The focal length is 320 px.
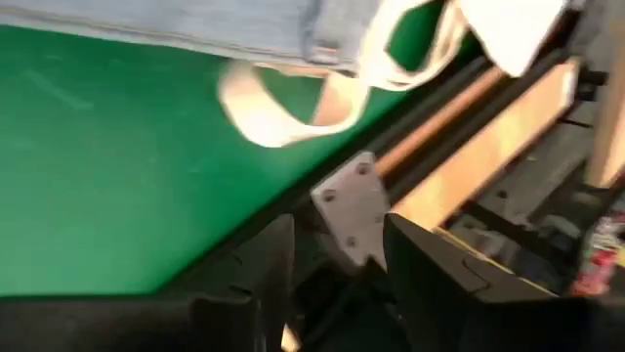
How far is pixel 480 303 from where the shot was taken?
0.193 ft

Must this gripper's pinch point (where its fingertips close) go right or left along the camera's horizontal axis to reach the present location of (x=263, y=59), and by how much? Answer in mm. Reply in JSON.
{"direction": "left", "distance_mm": 33}

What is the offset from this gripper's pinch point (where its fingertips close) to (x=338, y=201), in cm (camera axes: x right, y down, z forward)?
(0.9, -0.1, 12.1)

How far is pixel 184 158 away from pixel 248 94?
5.0 centimetres

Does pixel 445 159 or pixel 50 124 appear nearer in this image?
pixel 50 124

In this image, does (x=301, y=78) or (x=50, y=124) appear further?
(x=301, y=78)

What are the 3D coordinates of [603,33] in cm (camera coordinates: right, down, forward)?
(32.2, -15.8, 34.8)

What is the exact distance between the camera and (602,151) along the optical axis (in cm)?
51.2

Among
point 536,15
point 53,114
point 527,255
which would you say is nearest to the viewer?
point 53,114

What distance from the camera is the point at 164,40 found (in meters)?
0.136

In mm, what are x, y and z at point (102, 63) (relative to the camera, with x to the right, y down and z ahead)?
(-90, -49, 134)

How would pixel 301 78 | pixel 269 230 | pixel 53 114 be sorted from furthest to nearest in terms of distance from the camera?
pixel 301 78, pixel 53 114, pixel 269 230

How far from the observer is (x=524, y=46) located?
27.2cm

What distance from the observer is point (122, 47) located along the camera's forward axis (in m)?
0.136

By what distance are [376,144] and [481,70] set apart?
12.2 centimetres

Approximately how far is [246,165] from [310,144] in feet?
0.145

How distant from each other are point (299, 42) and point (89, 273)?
0.162 m

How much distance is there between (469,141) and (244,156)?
22.8 centimetres

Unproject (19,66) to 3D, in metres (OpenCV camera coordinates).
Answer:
(-0.114, -0.043, 0.123)

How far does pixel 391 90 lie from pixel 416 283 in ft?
0.552

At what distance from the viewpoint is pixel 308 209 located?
0.200 m

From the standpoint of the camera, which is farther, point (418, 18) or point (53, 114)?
point (418, 18)

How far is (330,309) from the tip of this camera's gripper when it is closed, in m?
0.072

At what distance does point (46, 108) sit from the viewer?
13.2 centimetres

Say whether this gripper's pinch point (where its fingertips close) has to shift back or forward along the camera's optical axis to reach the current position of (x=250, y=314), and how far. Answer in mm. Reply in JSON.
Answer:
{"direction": "back", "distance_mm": 54}

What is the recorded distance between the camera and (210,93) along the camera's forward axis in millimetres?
165

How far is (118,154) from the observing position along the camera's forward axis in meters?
0.153
